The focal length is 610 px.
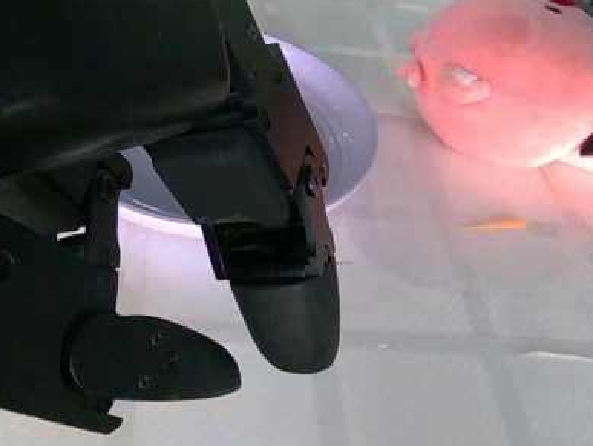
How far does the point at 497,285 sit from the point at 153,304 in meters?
0.189

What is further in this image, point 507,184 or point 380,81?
point 380,81

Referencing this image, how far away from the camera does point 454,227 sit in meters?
0.374

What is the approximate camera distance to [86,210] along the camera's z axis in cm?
13.7

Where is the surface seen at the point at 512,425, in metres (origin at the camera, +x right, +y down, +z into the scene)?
(0.099, 0.093, 0.282)

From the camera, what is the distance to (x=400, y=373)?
28.9cm

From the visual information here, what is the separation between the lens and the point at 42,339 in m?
0.099

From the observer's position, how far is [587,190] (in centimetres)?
43.2

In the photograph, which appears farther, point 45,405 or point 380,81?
point 380,81

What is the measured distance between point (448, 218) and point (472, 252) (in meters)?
0.028

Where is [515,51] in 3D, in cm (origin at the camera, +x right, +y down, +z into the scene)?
(12.3, -9.7, 36.4)

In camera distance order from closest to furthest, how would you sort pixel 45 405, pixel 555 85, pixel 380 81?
pixel 45 405 → pixel 555 85 → pixel 380 81

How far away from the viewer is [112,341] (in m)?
0.113

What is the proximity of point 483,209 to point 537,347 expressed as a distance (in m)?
0.103

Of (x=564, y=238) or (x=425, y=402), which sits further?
(x=564, y=238)

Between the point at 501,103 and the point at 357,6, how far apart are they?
22.5cm

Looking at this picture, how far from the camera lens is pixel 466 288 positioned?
339 mm

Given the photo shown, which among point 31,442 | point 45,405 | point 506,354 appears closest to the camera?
point 45,405

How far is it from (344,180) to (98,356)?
265mm

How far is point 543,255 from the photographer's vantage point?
1.226ft

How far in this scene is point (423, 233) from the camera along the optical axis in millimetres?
364

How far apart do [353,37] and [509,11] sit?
0.165m

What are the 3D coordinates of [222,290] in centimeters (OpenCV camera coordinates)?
(-3.7, 3.3, 29.8)
